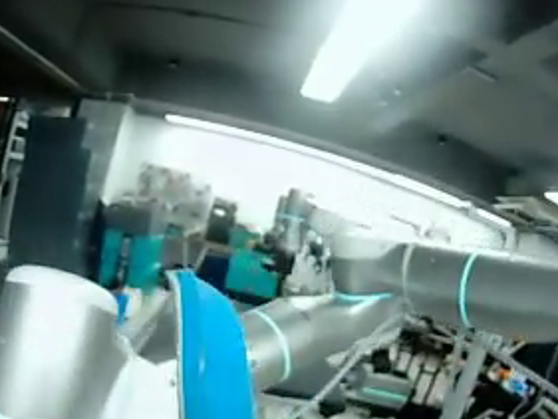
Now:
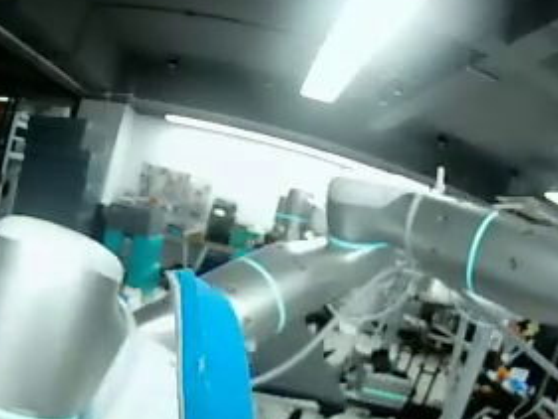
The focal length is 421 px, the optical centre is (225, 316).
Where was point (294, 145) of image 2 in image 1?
[295, 146]
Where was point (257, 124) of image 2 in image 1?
[257, 124]
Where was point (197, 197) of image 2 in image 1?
[198, 197]
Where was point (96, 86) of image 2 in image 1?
[96, 86]
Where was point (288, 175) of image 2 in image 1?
[289, 175]
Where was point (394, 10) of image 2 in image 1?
[394, 11]
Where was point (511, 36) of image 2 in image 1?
[510, 36]
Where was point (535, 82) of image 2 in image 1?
[535, 82]
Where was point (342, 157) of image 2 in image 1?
[342, 158]
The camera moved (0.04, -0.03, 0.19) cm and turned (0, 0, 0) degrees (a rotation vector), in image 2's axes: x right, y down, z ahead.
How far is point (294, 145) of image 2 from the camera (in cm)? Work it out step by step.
Match in image 1: (295, 146)
Lens distortion: too large to triangulate
Depth ≈ 488.5 cm
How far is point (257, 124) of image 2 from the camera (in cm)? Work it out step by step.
Match in image 1: (257, 124)
Lens distortion: too large to triangulate
Depth ≈ 474.6 cm
